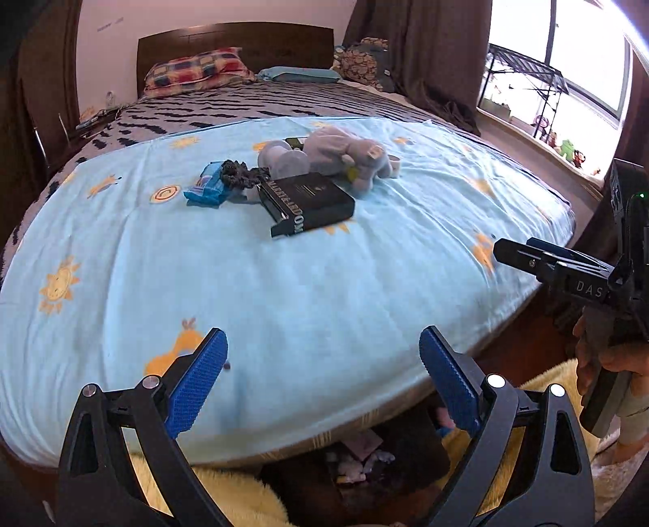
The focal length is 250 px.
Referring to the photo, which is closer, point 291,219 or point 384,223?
point 291,219

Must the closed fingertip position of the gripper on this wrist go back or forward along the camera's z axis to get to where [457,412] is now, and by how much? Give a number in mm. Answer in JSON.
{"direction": "back", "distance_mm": 64}

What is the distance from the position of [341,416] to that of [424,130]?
75.0cm

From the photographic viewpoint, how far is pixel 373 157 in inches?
9.38

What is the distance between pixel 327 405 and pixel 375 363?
41mm

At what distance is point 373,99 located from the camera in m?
1.056

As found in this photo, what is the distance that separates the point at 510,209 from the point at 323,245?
330 millimetres

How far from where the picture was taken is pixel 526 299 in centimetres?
24.6

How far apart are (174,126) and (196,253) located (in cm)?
54.6

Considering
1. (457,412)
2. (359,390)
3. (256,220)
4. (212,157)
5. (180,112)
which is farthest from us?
(180,112)

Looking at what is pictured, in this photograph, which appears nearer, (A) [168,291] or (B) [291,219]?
(A) [168,291]

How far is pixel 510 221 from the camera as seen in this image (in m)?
0.276

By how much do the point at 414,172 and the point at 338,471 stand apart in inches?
23.91

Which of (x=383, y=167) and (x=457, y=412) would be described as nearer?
(x=457, y=412)

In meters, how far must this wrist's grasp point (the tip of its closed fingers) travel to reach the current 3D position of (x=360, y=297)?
0.053

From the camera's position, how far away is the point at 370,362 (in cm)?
15.1

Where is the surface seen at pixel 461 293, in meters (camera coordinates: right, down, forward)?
(0.118, 0.028, 0.193)

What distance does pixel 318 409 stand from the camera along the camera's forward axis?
0.136 m

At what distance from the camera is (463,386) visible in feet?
0.221

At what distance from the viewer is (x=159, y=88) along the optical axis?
907 millimetres

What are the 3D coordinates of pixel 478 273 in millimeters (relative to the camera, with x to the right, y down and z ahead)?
(148, 12, 209)

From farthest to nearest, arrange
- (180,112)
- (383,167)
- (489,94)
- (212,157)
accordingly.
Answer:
(489,94), (180,112), (212,157), (383,167)

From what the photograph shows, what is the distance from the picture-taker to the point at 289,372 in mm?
137

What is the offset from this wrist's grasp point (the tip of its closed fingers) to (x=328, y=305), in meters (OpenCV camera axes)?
(0.003, -0.004, 0.038)

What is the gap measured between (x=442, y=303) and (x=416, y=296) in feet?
0.081

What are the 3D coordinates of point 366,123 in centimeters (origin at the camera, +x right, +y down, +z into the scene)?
(10.4, -34.4, 54.9)

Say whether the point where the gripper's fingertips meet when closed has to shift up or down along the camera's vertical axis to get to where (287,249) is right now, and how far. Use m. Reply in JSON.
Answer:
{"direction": "up", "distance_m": 0.045}
